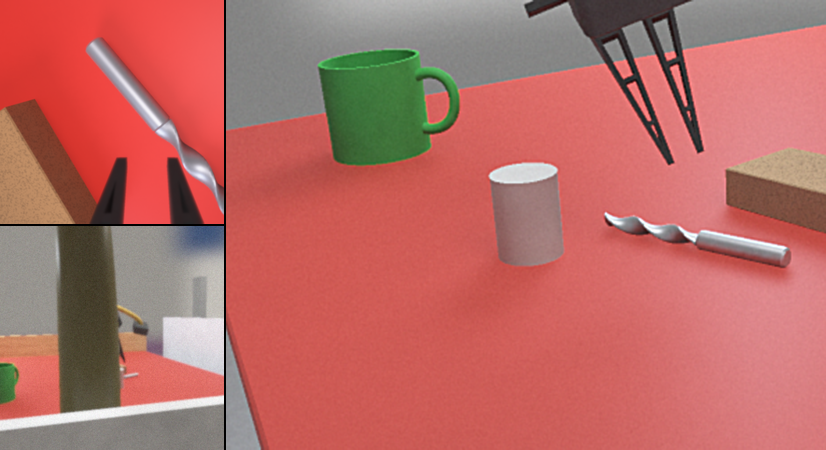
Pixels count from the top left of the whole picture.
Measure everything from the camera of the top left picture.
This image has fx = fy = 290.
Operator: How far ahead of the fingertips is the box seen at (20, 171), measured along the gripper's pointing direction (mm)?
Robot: 40 millimeters.
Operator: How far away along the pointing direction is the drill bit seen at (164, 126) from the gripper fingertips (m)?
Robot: 0.046 meters.
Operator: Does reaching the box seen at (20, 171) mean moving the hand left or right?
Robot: Left.
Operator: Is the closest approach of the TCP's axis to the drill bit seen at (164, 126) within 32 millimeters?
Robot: Yes.
